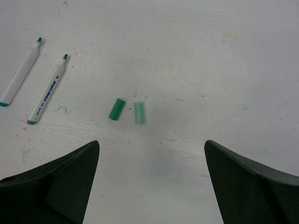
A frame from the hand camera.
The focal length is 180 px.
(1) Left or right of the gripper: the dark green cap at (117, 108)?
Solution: left
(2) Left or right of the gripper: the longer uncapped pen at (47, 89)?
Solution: left
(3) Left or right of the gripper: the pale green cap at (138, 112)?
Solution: left
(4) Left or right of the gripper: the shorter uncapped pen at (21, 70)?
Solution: left
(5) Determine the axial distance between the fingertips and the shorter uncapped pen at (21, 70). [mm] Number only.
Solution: 126
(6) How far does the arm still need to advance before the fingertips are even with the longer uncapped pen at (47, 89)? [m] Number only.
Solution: 0.106
